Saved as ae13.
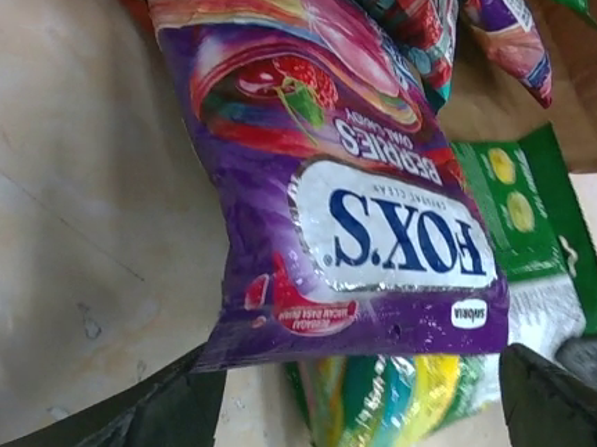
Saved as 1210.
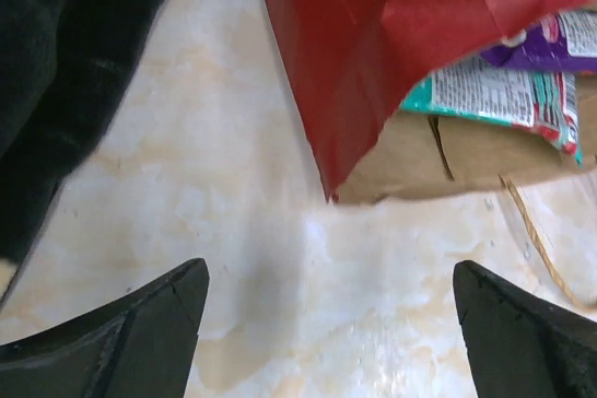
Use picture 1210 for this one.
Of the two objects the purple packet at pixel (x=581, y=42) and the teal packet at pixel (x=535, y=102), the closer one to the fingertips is the teal packet.
